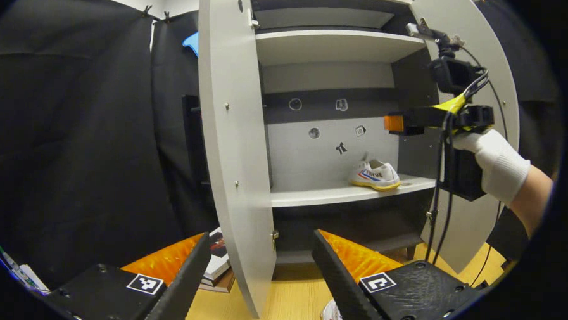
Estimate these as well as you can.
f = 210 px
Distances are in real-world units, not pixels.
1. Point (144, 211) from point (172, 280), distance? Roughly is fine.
It's about 81 centimetres.
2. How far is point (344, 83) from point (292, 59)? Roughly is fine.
It comes to 18 centimetres.
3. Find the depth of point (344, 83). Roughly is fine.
The depth is 57 centimetres.
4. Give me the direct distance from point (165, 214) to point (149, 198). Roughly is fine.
It's about 13 centimetres.
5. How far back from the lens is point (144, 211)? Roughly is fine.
Approximately 67 centimetres.
